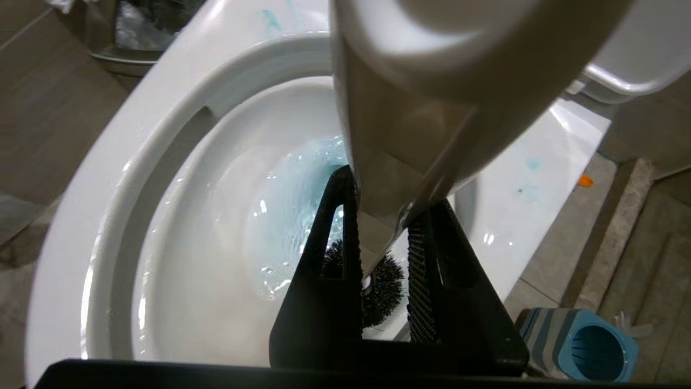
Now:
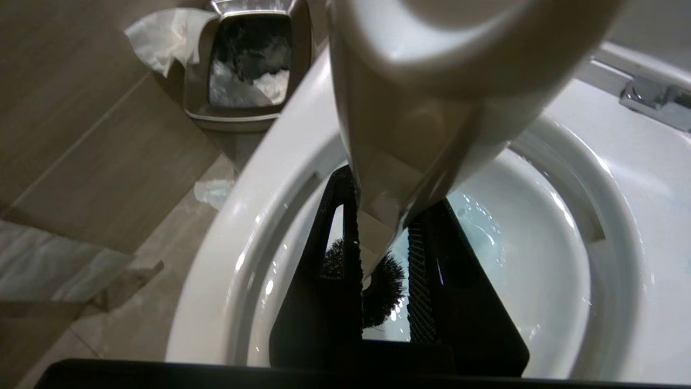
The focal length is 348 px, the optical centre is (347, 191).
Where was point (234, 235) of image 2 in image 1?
[115, 158]
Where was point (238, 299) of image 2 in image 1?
[117, 218]
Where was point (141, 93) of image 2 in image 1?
[42, 31]
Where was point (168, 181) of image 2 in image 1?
[84, 133]
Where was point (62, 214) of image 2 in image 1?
out of view
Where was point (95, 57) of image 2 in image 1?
out of view
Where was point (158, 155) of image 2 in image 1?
[69, 103]
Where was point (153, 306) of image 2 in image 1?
hidden
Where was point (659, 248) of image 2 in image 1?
[496, 177]
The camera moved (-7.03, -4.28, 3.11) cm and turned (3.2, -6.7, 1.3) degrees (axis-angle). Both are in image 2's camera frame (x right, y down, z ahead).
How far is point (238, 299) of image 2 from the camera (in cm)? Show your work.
Same point in image 1: (117, 218)
Lens distortion: small
With the camera's turn undone = (117, 218) rotated by (-3.2, 6.7, -1.3) degrees = (171, 240)
Parallax in x = 171 - 238 = -67 px
Pixels from centre = 171 - 347 = -176 px
Depth = (focal length * move right - pixels from centre * move ahead) / parallax = (348 * (-7.03) - (-176) * 3.11) / (-67) = (-2446.44 - (-547.36)) / (-67) = -1899.08 / (-67) = 28.3 cm
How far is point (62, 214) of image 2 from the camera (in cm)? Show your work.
Same point in image 1: out of view, so can't triangulate
Depth by eye: about 54.0 cm
